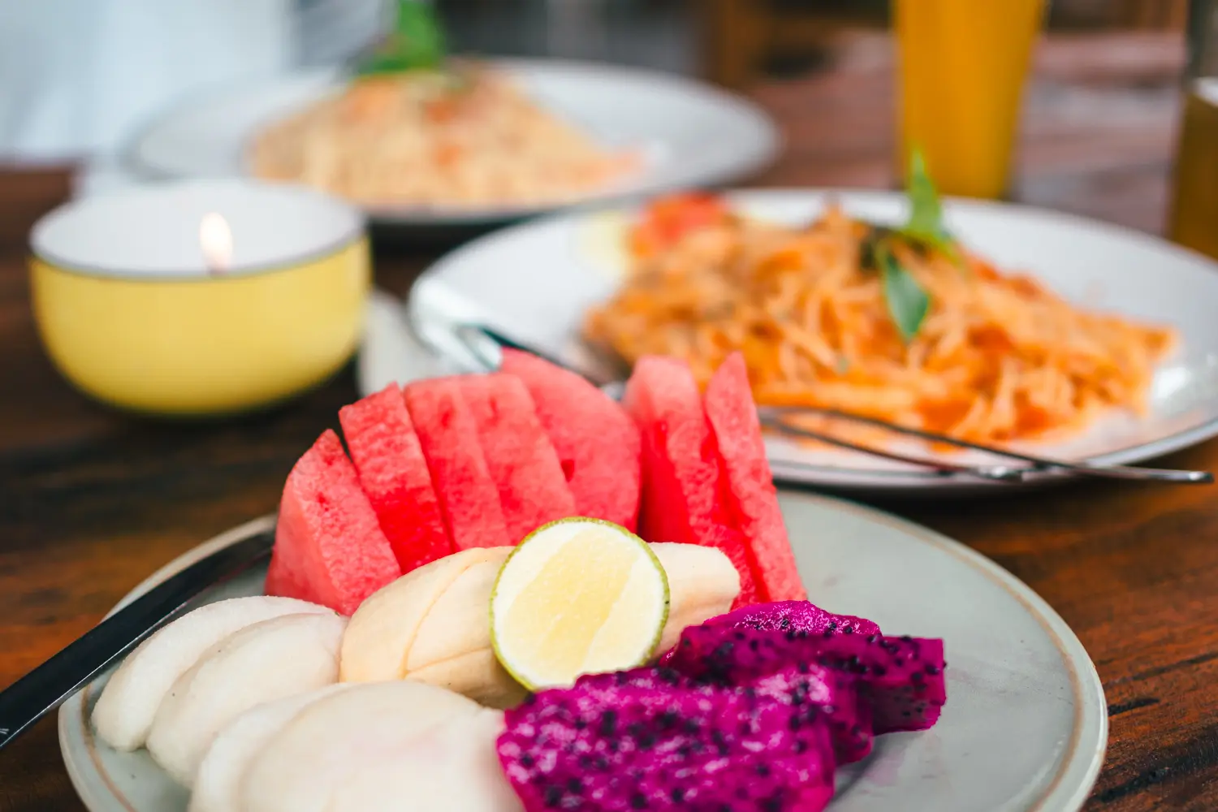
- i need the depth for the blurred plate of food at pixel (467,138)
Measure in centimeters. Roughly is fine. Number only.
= 74
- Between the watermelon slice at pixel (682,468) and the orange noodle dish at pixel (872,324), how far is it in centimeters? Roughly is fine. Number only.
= 18
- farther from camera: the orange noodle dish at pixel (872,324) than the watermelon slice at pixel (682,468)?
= yes
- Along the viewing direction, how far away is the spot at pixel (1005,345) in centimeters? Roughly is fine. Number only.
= 50
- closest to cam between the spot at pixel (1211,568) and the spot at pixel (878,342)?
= spot at pixel (1211,568)
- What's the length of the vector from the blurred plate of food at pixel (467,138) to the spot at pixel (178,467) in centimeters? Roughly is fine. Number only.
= 33
